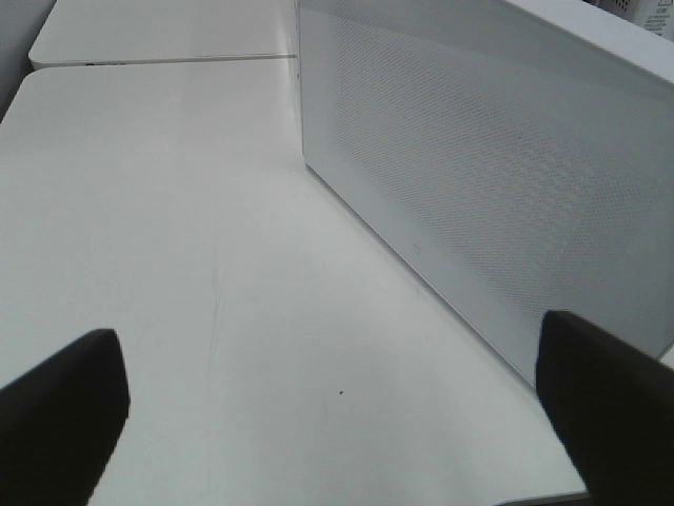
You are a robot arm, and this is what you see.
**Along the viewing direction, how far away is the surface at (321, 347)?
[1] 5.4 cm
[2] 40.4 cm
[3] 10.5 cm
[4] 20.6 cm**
2

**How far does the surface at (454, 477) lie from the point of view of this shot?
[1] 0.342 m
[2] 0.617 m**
1

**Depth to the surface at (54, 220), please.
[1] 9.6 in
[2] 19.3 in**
2

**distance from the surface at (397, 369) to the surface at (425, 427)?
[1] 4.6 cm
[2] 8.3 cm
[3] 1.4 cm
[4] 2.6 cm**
1

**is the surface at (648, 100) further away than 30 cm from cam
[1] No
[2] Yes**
1

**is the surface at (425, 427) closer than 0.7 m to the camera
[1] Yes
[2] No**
1

